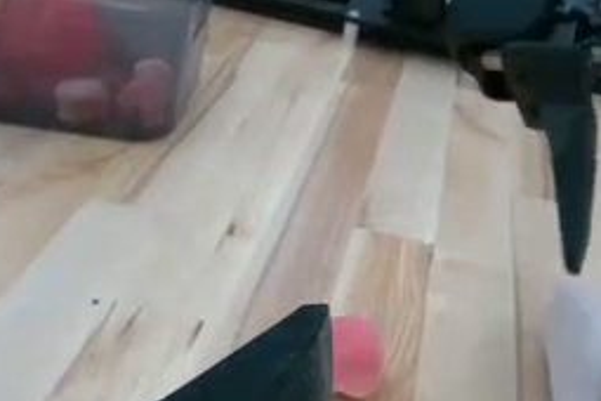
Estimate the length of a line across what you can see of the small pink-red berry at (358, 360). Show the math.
Actual size ≈ 3.2 cm
Edge pixels: (357, 316), (360, 398)
Apparent size = sqrt((360 - 357)^2 + (398 - 316)^2) = 82 px
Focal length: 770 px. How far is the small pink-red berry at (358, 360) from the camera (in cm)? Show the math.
Distance = focal length * actual size / apparent size = 770 * 3.2 / 82 = 30.0 cm
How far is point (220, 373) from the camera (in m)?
0.081
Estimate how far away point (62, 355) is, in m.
0.292
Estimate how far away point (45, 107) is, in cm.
42.0
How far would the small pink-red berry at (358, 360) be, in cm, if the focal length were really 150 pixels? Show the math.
Distance = focal length * actual size / apparent size = 150 * 3.2 / 82 = 5.9 cm
